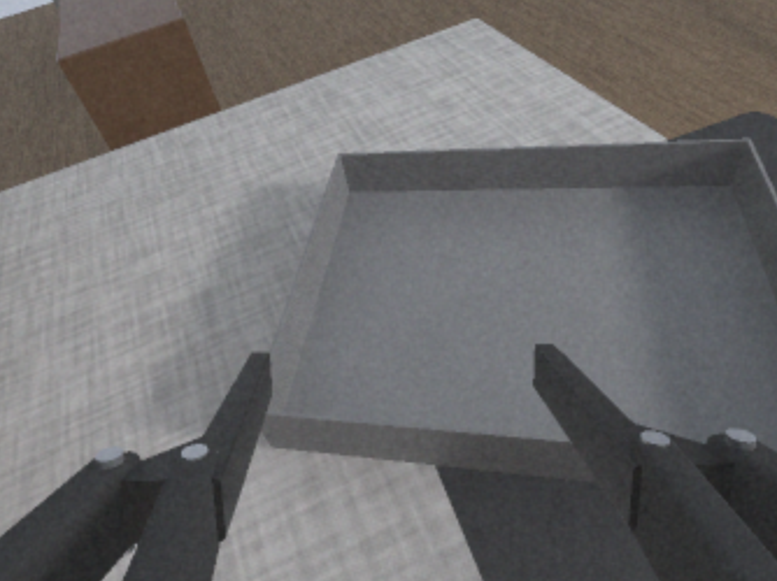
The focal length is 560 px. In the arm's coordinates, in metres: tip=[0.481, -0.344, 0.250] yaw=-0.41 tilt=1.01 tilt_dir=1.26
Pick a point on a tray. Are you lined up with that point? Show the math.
Tray: at (582, 275)
Where the gripper would land, going straight down: (444, 548)
Gap right in the picture ≈ 0.106 m
Gap up in the picture ≈ 0.148 m
Picture right, in the arm's axes = (cos(yaw), sin(yaw)) = (cos(-0.41), sin(-0.41)) = (0.917, -0.399)
Picture up, in the arm's axes = (-sin(yaw), cos(yaw)) = (0.399, 0.917)
Move = gap right × picture right + gap up × picture up = 0.106 × (0.917, -0.399) + 0.148 × (0.399, 0.917) = (0.156, 0.093) m
Goal = tip + move = (0.481, -0.344) + (0.156, 0.093) = (0.637, -0.251) m
Length of the move = √(0.156² + 0.093²) = 0.182 m
Lined up (within 0.02 m)? 0.182 ≥ 0.02, so no
